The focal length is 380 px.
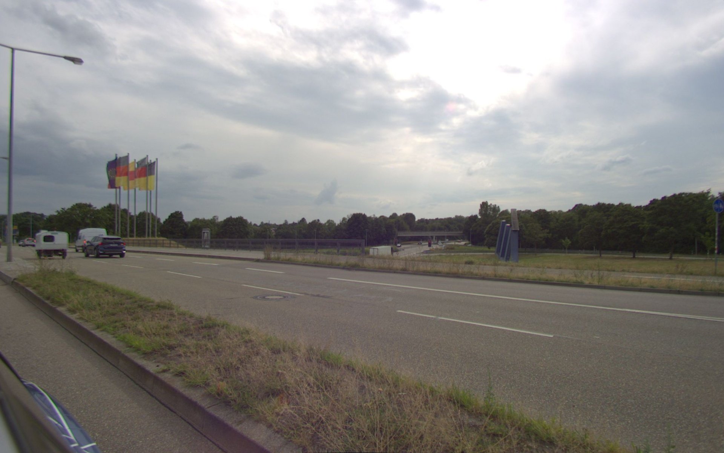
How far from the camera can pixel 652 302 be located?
982cm

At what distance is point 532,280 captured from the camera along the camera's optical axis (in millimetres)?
14046

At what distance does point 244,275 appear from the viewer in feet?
52.4

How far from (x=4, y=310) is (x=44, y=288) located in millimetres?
1184

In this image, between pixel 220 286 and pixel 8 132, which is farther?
pixel 8 132

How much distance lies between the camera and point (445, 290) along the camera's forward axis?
1177 cm

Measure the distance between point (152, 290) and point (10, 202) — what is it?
13.5 m

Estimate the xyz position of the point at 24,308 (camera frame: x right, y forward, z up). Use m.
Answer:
(-6.84, 7.75, -1.66)

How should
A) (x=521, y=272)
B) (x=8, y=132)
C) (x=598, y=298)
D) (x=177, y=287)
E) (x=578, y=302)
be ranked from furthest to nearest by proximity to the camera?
1. (x=8, y=132)
2. (x=521, y=272)
3. (x=177, y=287)
4. (x=598, y=298)
5. (x=578, y=302)

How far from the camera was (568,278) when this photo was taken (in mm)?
14366

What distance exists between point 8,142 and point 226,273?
12322 millimetres

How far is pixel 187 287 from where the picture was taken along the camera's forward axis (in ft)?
38.0

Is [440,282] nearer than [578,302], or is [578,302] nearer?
[578,302]

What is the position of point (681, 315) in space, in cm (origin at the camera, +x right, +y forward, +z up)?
(666, 769, -180)

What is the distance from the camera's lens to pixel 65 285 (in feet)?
30.2

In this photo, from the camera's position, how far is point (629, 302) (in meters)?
9.58

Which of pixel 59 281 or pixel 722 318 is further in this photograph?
pixel 59 281

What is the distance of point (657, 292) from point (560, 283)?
2750 millimetres

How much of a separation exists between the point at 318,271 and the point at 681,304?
13.4 m

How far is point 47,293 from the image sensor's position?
7.74 metres

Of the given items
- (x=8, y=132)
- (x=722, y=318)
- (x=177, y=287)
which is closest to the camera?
(x=722, y=318)

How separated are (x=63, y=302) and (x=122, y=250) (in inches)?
871

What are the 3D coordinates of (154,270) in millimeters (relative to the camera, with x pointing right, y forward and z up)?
(-9779, 18174, -2102)
